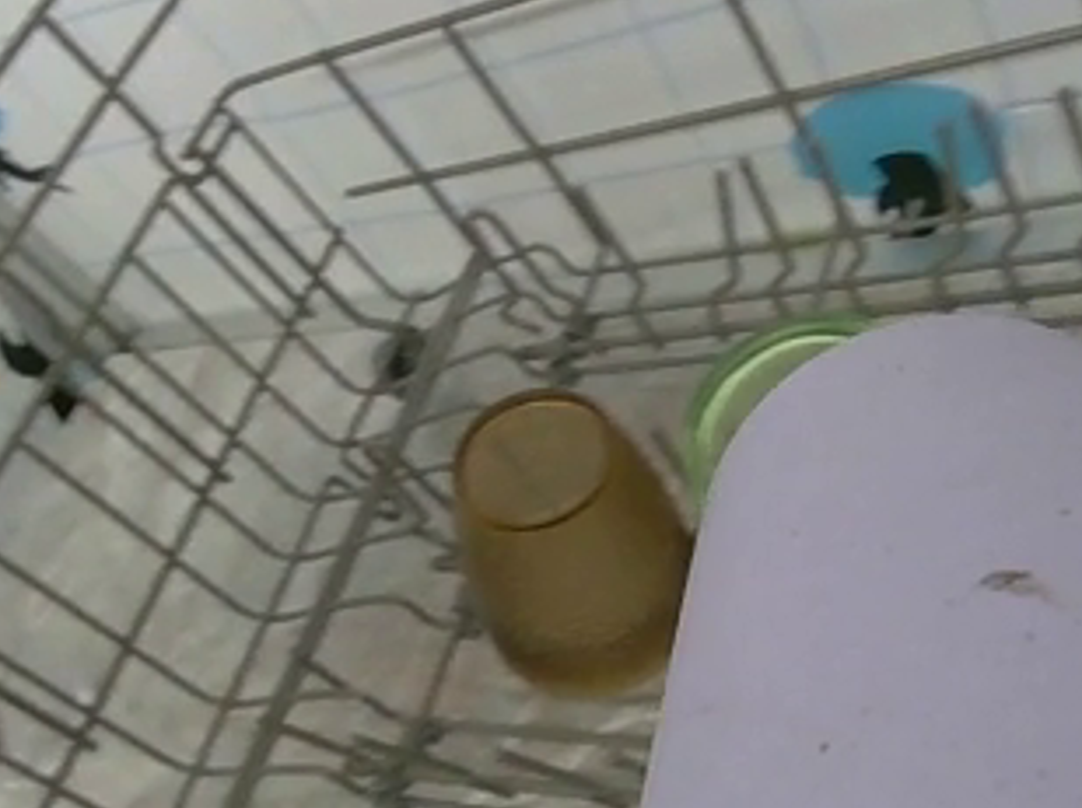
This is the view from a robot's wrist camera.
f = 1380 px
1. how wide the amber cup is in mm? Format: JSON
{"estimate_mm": 62}
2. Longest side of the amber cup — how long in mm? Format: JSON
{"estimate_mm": 97}
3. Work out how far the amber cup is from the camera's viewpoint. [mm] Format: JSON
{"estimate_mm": 378}
